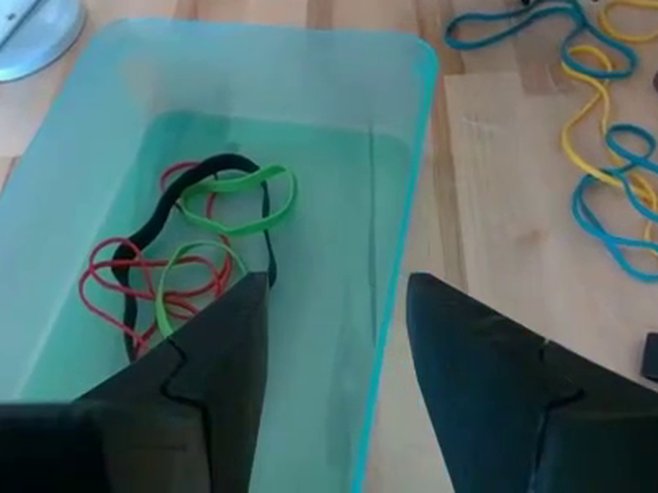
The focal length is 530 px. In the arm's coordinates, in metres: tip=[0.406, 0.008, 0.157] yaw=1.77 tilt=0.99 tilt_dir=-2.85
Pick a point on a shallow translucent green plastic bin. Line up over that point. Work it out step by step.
Shallow translucent green plastic bin: at (401, 200)
Spot straight below the gripper: (363, 444)
Offset right in the picture: about 0.029 m
Offset up in the picture: about 0.120 m
Picture right, in the arm's axes = (cos(yaw), sin(yaw)) = (cos(1.77), sin(1.77)) = (-0.198, 0.980)
Picture up, in the arm's axes = (-sin(yaw), cos(yaw)) = (-0.980, -0.198)
Move = offset right * picture right + offset up * picture up = 0.029 * (-0.198, 0.980) + 0.120 * (-0.980, -0.198) = (-0.123, 0.005) m
New position = tip + move = (0.406, 0.008) + (-0.123, 0.005) = (0.283, 0.013) m
Distance to move = sqrt((-0.123)^2 + 0.005^2) = 0.123 m
Lined up before the move (within 0.02 m)? 0.123 >= 0.02, so no
